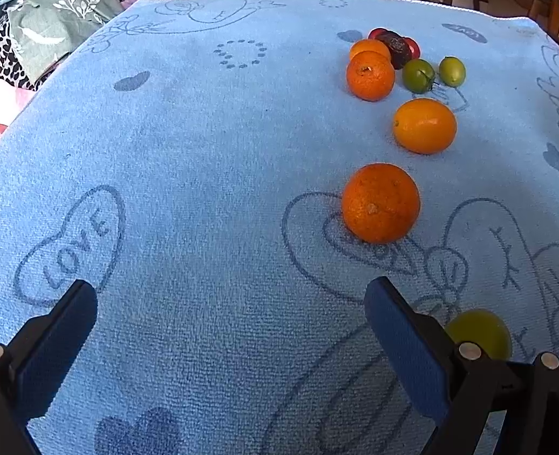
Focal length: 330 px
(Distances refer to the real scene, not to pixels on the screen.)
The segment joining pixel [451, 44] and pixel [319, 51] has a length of 19.2 cm.
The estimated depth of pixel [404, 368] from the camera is 8.5 cm.
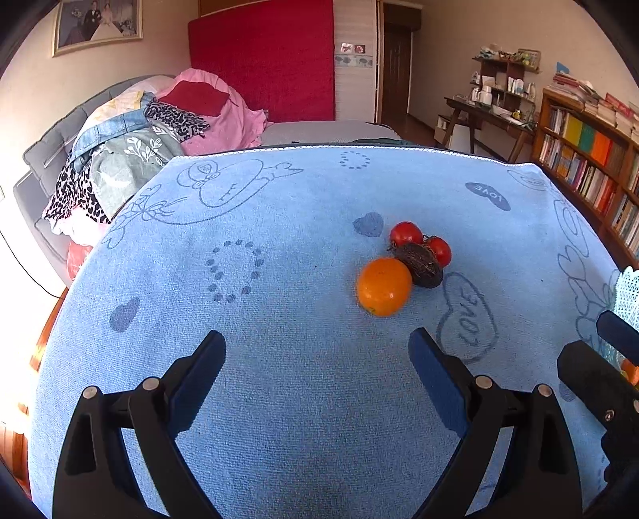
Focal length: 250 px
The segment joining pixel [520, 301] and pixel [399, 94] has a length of 557.7 cm.
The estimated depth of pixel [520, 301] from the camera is 16.4 cm.
